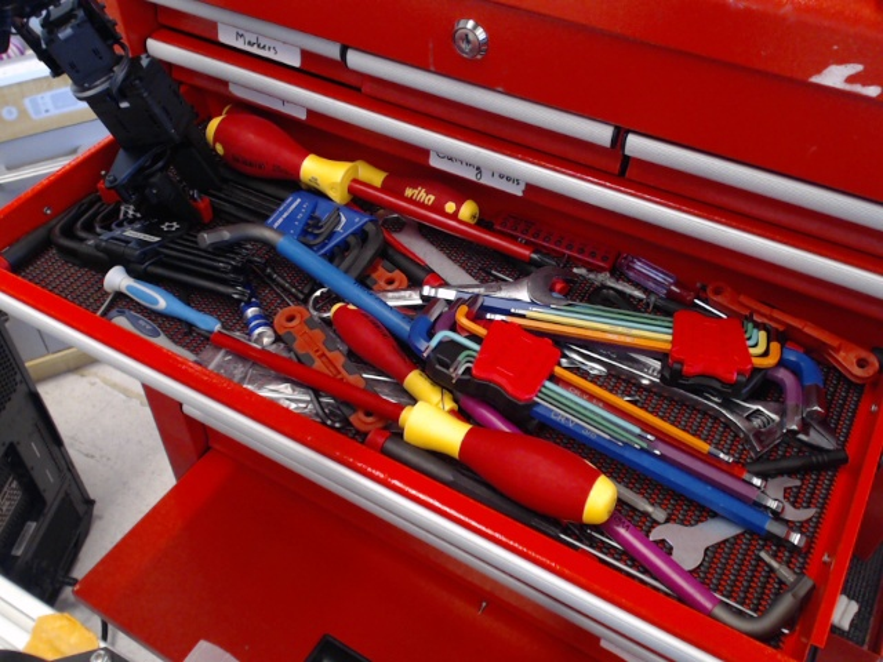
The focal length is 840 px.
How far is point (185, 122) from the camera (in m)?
0.530
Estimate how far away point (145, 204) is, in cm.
53.5
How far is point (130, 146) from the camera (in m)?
0.536
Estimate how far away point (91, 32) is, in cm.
48.7
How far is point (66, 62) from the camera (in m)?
0.491
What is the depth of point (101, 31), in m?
0.499
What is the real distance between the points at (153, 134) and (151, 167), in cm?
3.0
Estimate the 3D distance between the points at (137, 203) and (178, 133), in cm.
5.2
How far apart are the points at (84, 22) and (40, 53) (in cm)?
3.2
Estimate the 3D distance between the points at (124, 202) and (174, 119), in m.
0.061
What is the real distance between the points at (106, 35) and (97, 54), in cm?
1.6
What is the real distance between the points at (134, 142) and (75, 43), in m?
0.068
